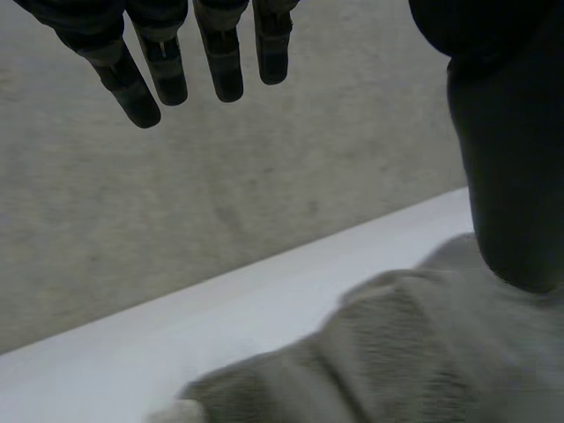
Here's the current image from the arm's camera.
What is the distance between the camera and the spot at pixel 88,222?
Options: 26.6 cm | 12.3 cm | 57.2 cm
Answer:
57.2 cm
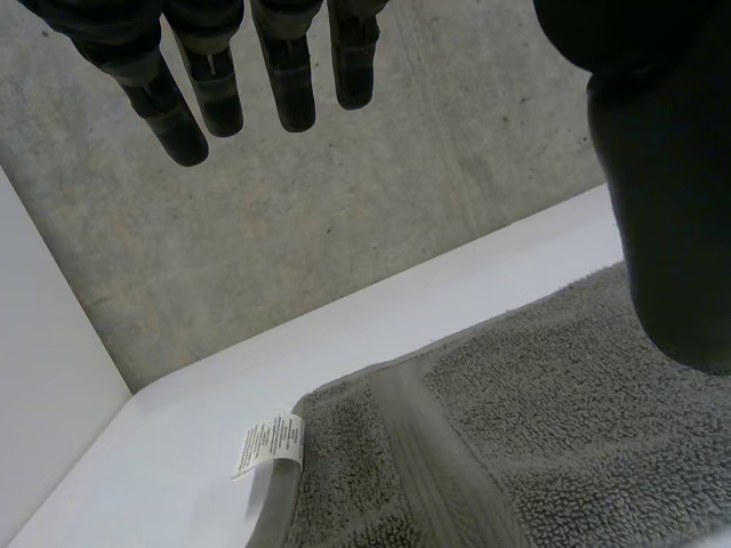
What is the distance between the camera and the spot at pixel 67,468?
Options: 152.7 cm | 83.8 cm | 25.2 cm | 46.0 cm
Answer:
46.0 cm
